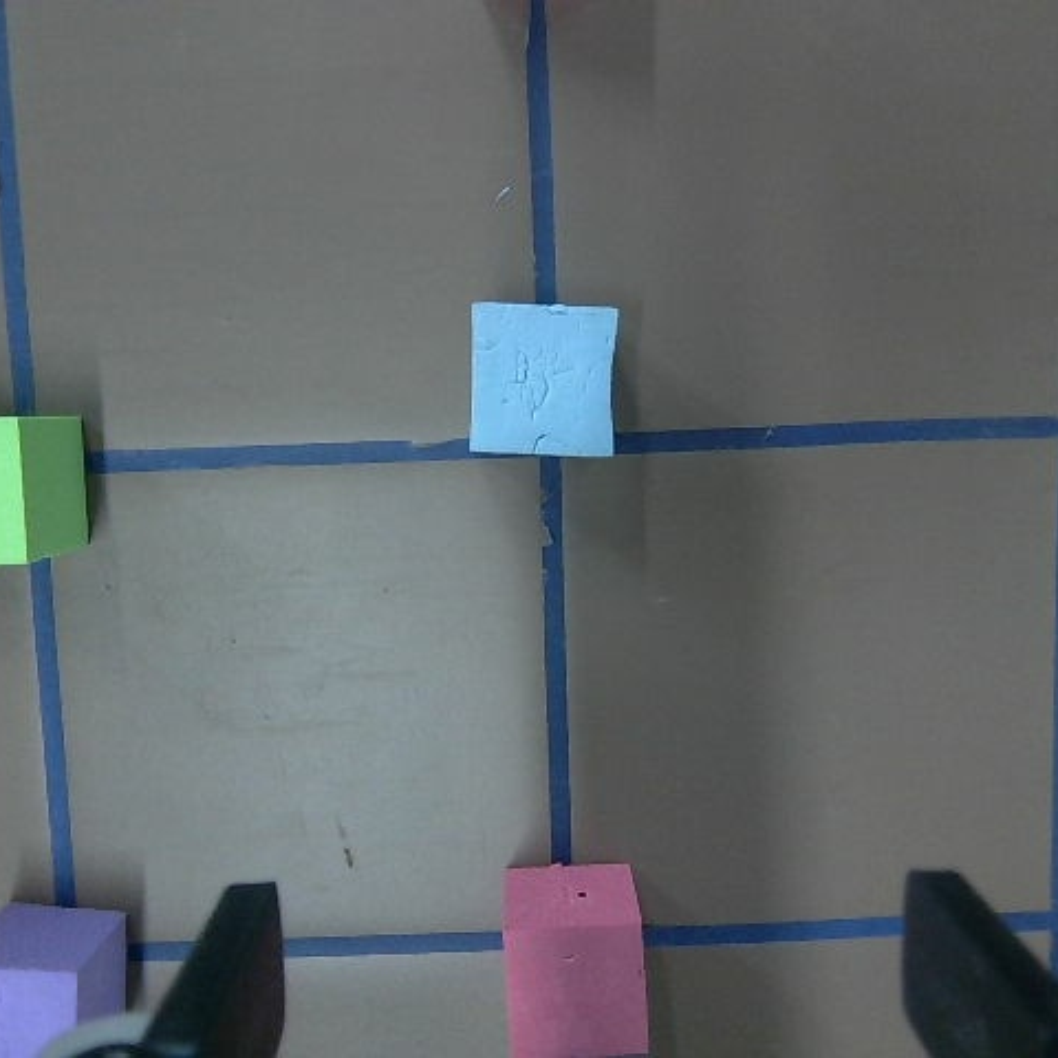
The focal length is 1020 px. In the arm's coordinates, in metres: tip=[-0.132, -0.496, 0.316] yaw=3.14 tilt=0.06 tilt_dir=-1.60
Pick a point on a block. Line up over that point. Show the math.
Block: at (541, 358)
Where the gripper would land: (537, 622)
Error right in the image ~ 0.002 m
Error up in the image ~ 0.115 m
Image right, in the arm's axes = (cos(yaw), sin(yaw)) = (cos(3.14), sin(3.14)) = (-1.000, 0.002)
Image up, in the arm's axes = (-sin(yaw), cos(yaw)) = (-0.002, -1.000)
Move = error right * image right + error up * image up = 0.002 * (-1.000, 0.002) + 0.115 * (-0.002, -1.000) = (-0.002, -0.115) m
New position = tip + move = (-0.132, -0.496) + (-0.002, -0.115) = (-0.134, -0.611) m
Distance to move = sqrt((-0.002)**2 + (-0.115)**2) = 0.115 m
Lined up before the move (within 0.02 m)? 0.115 >= 0.02, so no
